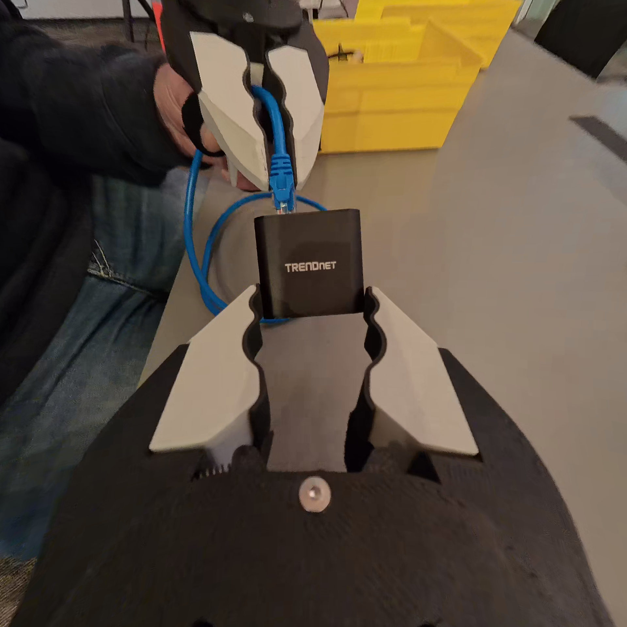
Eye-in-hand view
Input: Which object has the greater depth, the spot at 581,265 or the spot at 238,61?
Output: the spot at 581,265
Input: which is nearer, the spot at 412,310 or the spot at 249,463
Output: the spot at 249,463
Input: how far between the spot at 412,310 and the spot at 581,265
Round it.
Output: 19 centimetres
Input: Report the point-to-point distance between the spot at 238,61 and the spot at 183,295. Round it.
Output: 18 centimetres
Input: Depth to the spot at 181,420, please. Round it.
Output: 7 centimetres
